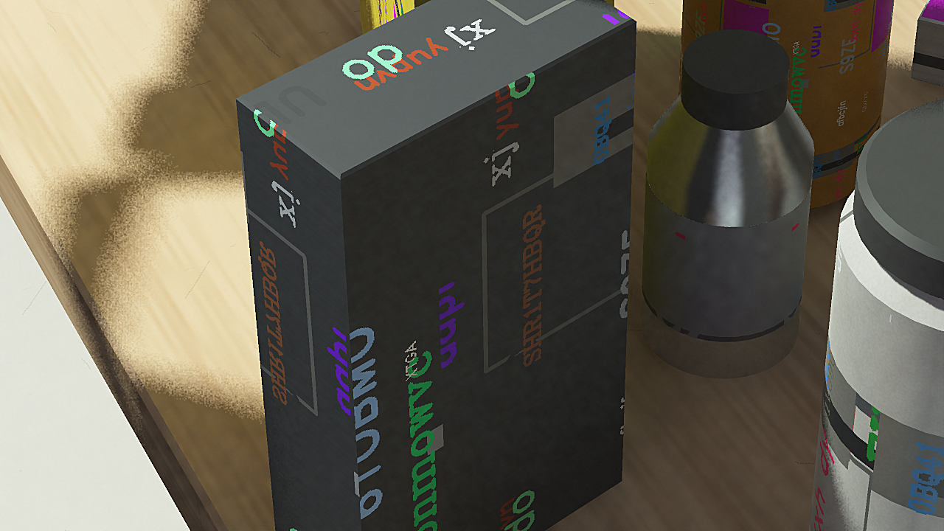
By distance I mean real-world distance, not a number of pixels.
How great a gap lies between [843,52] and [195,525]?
24.0 centimetres

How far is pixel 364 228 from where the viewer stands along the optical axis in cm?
63.5

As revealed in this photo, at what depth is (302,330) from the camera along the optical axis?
2.202ft

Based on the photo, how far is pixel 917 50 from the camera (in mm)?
903

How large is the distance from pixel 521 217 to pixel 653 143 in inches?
4.30

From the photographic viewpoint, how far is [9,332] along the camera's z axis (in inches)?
77.70

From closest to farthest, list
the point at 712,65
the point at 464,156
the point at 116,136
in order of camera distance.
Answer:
the point at 464,156 → the point at 712,65 → the point at 116,136

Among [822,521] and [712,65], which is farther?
[712,65]

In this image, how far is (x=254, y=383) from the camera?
805mm

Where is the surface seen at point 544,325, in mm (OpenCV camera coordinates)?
(19, 16, 705)

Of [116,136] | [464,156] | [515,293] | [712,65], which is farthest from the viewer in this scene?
[116,136]

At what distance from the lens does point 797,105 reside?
0.824 metres

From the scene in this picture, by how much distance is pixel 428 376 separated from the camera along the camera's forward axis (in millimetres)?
682

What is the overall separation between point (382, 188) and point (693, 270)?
171 millimetres

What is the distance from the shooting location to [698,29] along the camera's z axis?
827 millimetres

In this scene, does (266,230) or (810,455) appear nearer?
(266,230)

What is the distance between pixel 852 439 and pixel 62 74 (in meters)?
0.360

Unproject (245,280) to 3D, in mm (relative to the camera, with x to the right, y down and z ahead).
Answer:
(-71, 5, 840)

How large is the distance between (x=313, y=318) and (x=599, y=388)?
0.353 feet

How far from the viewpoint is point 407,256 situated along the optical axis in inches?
25.64

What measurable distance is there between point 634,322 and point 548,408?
0.338 feet

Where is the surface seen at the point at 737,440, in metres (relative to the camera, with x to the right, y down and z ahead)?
(0.077, 0.051, 0.784)

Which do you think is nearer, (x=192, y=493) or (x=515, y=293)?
(x=515, y=293)
